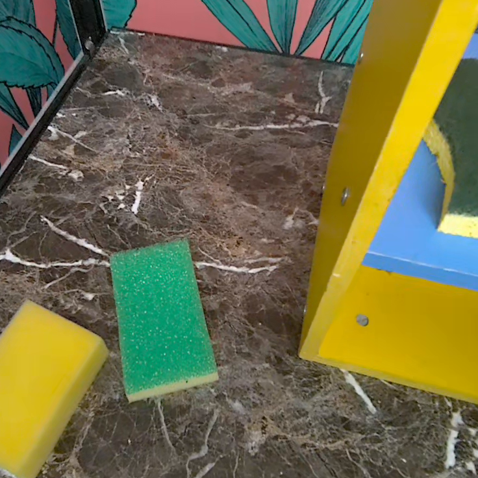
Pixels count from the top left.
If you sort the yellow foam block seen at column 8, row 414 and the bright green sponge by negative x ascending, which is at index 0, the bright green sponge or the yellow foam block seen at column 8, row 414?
The bright green sponge.
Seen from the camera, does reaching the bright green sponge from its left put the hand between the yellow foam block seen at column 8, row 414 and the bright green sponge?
Yes.
